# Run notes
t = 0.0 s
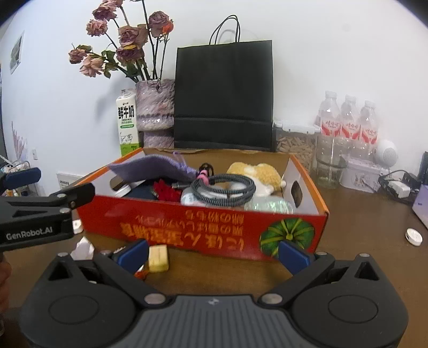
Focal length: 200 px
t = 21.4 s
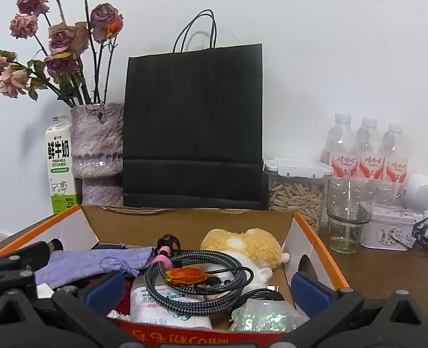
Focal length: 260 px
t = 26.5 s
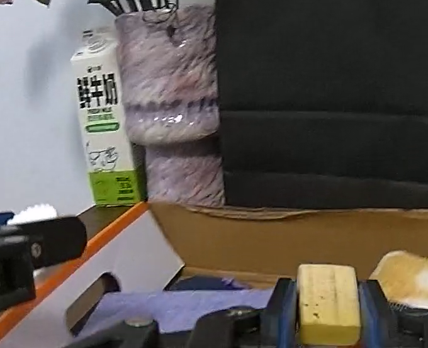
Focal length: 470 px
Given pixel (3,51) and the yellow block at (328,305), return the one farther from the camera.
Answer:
pixel (3,51)
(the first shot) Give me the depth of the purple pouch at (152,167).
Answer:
11.6 inches
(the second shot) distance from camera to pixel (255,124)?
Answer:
16.1 inches
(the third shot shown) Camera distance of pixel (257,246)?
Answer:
15.4 inches
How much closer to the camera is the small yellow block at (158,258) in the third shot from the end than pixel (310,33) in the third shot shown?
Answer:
8.3 inches
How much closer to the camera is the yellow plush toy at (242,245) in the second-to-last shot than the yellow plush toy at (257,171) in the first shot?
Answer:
2.3 inches
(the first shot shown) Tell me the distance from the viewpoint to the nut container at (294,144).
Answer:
17.4 inches
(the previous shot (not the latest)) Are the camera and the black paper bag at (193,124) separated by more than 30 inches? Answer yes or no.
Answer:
no
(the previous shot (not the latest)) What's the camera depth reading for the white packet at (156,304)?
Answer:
7.1 inches
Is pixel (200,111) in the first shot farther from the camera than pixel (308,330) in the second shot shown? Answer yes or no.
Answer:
yes
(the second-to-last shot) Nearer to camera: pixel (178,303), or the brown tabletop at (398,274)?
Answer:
pixel (178,303)
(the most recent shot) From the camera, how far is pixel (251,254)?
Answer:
15.6 inches
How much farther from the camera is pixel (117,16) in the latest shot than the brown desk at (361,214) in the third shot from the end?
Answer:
8.1 inches
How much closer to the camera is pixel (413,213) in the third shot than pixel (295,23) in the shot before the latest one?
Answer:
5.7 inches
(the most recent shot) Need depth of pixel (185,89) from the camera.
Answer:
19.9 inches
